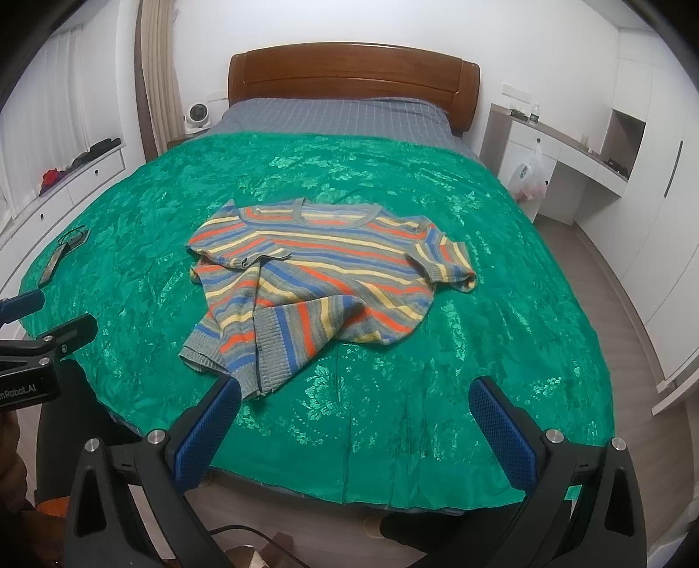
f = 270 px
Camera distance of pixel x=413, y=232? 50.5 centimeters
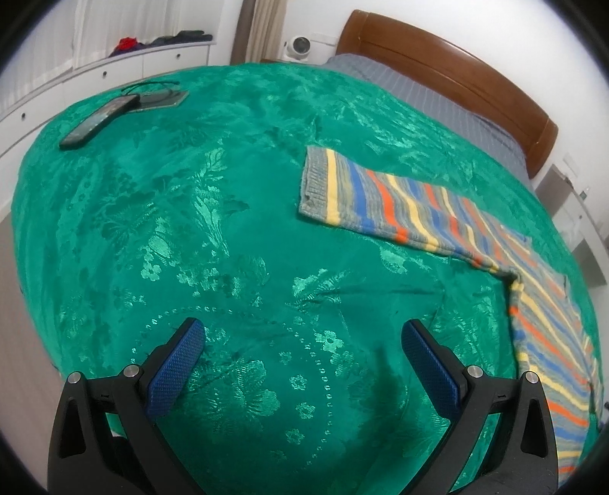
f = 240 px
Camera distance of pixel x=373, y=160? 27.7 centimeters
